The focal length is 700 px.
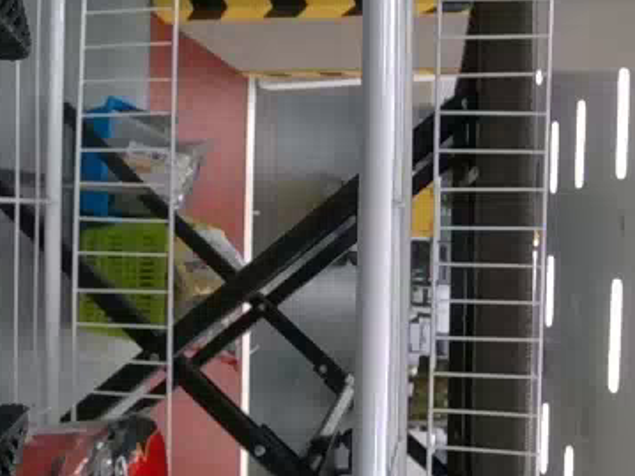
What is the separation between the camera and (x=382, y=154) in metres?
0.244

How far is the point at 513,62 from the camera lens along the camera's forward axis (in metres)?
0.498

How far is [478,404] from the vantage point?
51.1 centimetres

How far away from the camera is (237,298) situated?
67.8 cm

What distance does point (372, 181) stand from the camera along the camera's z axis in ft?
0.800

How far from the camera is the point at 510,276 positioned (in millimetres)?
501
